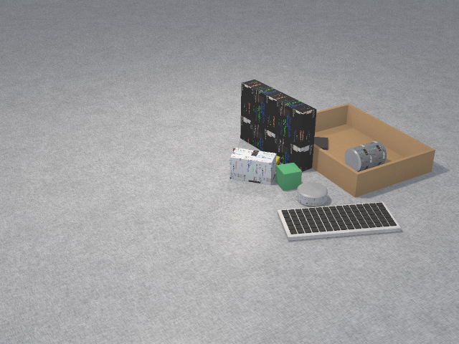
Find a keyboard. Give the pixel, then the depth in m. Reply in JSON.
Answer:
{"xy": [337, 221], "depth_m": 1.748}

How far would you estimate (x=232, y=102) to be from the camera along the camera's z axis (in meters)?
2.471

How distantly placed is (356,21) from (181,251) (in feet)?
6.947

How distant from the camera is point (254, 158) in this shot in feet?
6.333

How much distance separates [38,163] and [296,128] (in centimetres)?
79.6

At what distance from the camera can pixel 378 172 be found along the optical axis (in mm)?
1890

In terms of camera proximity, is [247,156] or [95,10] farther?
[95,10]

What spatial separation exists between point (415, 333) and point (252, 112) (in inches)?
36.94

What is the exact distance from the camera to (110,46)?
301.6 cm

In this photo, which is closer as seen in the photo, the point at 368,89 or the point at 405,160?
the point at 405,160

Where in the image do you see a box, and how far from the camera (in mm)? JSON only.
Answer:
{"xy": [277, 124], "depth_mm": 2018}

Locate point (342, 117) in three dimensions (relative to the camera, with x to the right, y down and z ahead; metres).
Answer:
(0.387, -0.188, 2.280)

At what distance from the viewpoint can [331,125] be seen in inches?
89.35

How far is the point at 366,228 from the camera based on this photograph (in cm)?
172.2

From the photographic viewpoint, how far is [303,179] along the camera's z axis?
1972 mm

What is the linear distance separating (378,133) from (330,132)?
0.162 meters

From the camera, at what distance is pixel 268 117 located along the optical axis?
2.046 meters

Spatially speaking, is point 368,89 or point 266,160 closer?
point 266,160

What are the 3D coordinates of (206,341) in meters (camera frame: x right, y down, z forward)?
(-0.048, 0.351, 1.379)
